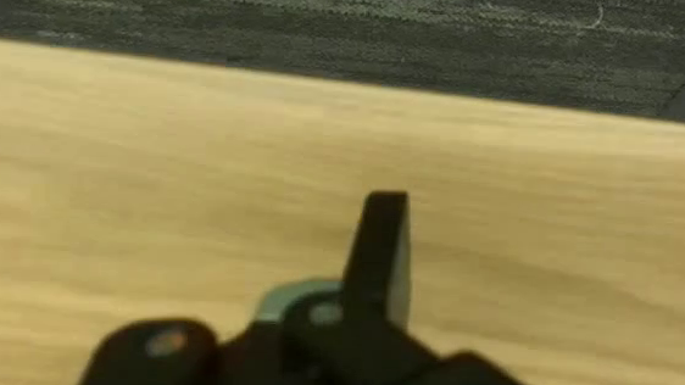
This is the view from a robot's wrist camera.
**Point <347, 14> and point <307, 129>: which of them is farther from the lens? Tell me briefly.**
I think point <347, 14>.

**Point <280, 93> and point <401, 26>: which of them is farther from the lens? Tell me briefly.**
I think point <401, 26>.

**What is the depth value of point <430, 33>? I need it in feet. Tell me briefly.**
It's about 4.3 ft away.

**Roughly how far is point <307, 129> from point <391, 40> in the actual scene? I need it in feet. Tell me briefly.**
About 3.3 ft apart.

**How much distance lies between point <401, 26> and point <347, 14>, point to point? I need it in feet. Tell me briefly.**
The distance is about 0.3 ft.

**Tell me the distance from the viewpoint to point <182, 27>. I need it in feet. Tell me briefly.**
4.3 ft from the camera.

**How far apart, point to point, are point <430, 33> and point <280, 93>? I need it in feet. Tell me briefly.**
~3.4 ft

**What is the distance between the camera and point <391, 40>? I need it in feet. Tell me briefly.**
I'd estimate 4.3 ft.

